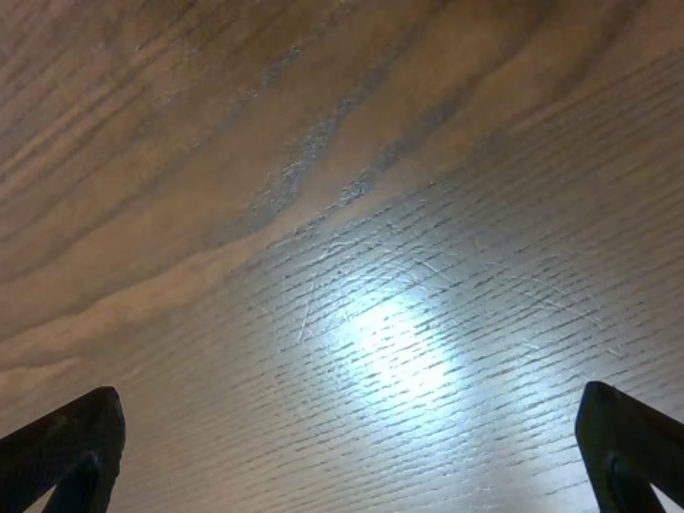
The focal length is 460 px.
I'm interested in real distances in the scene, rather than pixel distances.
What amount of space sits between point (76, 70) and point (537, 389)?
0.221 m

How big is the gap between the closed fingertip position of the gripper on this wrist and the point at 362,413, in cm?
12.4

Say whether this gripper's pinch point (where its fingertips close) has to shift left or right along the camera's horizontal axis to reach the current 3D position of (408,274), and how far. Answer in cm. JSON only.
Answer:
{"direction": "right", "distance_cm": 2.5}

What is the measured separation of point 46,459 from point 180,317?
13.4cm

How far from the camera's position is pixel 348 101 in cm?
16.0

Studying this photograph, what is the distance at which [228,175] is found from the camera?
0.177 metres

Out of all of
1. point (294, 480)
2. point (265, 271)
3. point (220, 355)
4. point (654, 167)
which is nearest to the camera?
point (654, 167)

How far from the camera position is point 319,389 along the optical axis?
0.690 ft

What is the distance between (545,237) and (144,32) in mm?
160

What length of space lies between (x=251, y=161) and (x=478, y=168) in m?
0.083

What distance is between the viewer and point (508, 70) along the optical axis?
149 mm

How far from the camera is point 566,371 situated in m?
0.189

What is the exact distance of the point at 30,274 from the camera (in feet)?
0.681

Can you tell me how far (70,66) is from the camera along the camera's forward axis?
0.552 ft

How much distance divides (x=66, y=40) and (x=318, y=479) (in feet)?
0.721

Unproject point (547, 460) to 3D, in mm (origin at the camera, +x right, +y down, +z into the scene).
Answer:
(94, 93, 208)

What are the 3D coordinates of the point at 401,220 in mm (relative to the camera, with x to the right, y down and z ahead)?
(22, -14, 174)

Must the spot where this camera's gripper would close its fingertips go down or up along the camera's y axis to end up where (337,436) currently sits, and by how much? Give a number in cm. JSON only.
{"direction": "down", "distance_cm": 5.1}

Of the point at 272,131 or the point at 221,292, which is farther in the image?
the point at 221,292

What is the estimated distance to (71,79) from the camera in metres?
0.170

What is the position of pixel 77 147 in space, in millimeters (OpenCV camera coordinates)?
(-103, -43, 180)

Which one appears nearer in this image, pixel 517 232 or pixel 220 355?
pixel 517 232

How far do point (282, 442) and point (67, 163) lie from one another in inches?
6.18

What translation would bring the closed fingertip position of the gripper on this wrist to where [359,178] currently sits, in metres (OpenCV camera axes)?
(0.006, -0.063, 0.075)

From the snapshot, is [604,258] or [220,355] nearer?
[604,258]

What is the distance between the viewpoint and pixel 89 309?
0.211 metres

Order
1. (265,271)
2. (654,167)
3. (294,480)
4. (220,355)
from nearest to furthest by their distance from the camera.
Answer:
(654,167) → (265,271) → (220,355) → (294,480)
